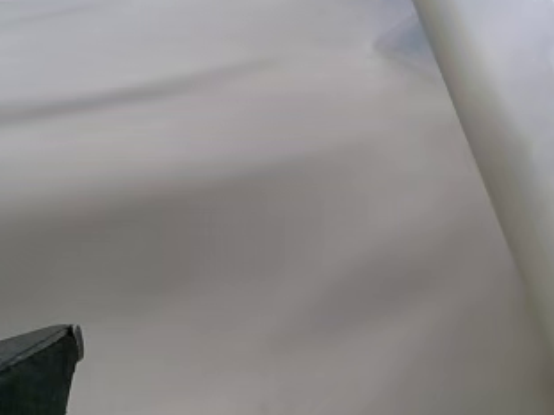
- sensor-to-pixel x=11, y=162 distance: 30 centimeters.
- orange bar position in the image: Not visible.
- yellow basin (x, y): No yellow basin visible.
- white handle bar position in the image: x=544, y=243
